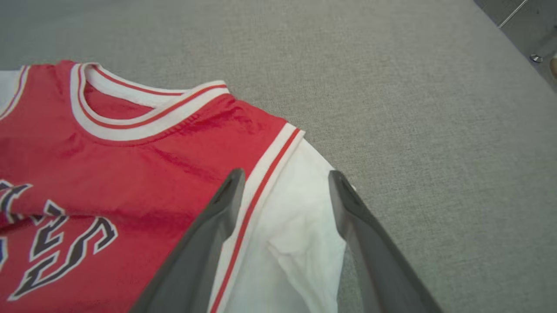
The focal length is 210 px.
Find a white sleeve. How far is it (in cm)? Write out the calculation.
Position in the image: (289, 274)
Edge pixels: (257, 222), (343, 253)
Span in the image = sqrt((343 - 257)^2 + (253 - 222)^2) = 91 px
True span ≈ 5.6 cm
Distance = focal length * true span / span in the image = 210 * 5.6 / 91 = 12.9 cm
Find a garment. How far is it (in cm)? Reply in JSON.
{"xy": [116, 165], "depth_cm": 16.1}
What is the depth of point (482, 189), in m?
0.14
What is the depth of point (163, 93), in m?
0.19
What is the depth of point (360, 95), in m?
0.18
